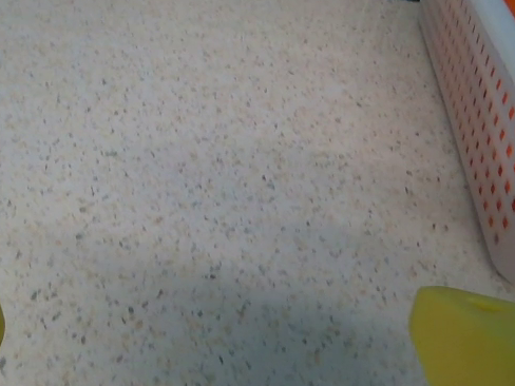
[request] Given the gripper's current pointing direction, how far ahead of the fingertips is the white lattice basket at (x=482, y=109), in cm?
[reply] 13.9
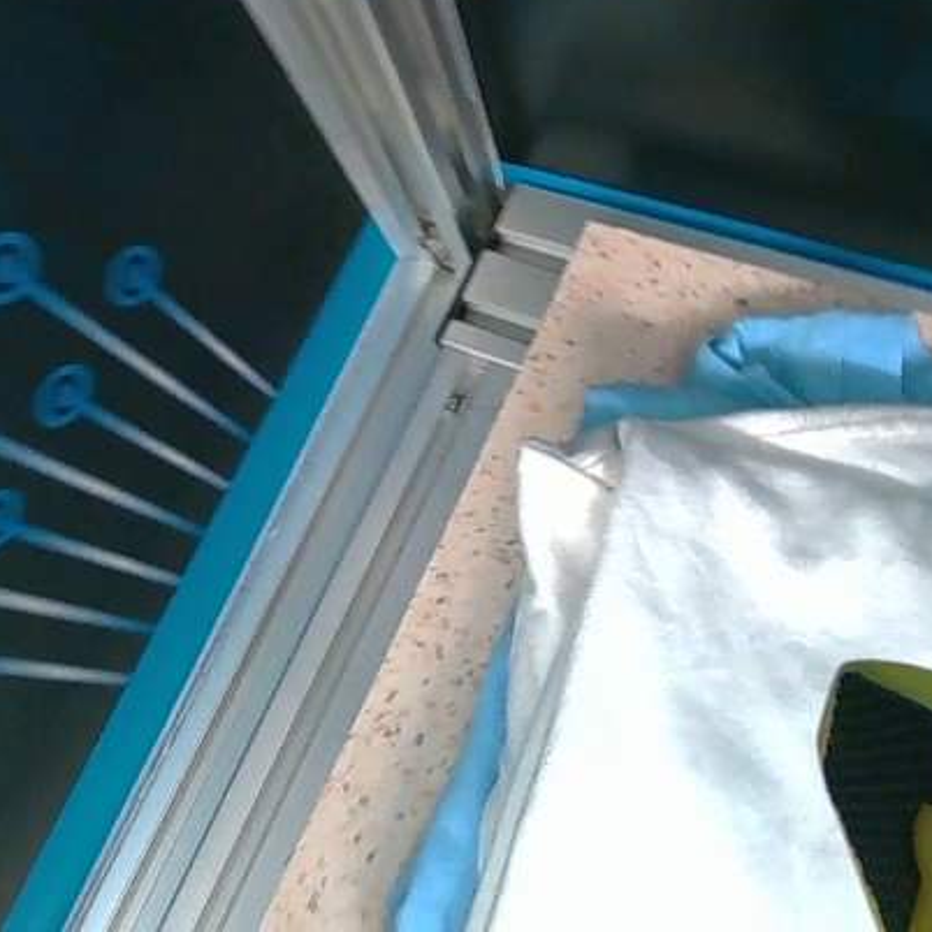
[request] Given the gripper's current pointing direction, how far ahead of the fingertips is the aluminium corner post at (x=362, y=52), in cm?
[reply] 20.6
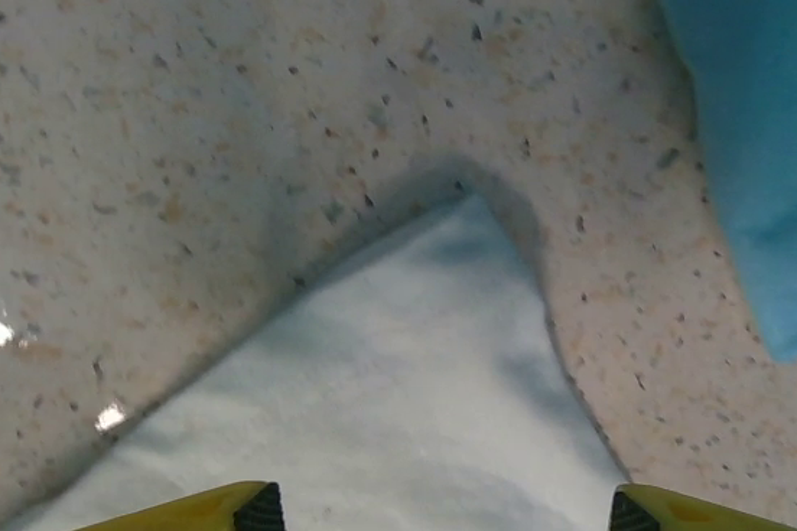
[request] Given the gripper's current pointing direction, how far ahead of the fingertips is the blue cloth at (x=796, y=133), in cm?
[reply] 4.3
